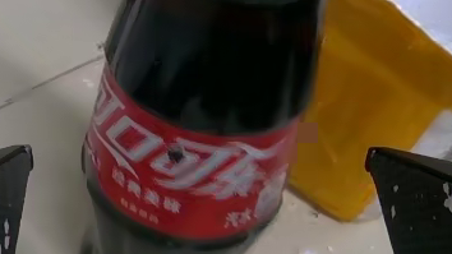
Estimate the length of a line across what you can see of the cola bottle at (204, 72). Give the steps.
True span ~ 4.8 cm
Endpoints: (104, 50), (309, 96)
Span in pixels = sqrt((309 - 104)**2 + (96 - 50)**2) = 210 px
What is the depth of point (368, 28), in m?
0.162
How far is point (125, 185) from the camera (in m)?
0.122
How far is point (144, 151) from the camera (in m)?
0.114
